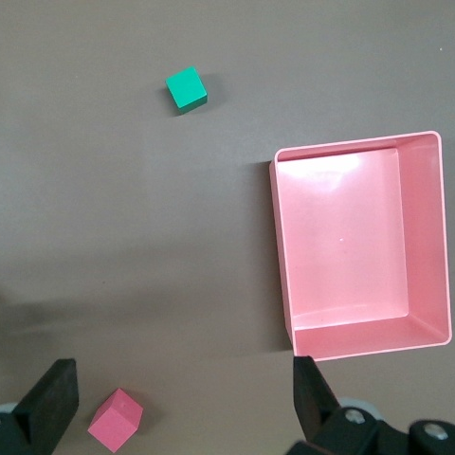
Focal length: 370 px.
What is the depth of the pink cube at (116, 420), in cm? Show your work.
Physical size ≈ 6.9 cm
Edge pixels: (101, 407), (132, 434)
Size in pixels = √((132 − 101)² + (434 − 407)²) = 41 px
Distance from the camera = focal length × physical size / size in pixels = 370 × 6.9 / 41 = 62.3 cm
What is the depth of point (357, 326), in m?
0.64
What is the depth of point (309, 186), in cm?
62.6
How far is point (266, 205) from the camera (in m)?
0.63
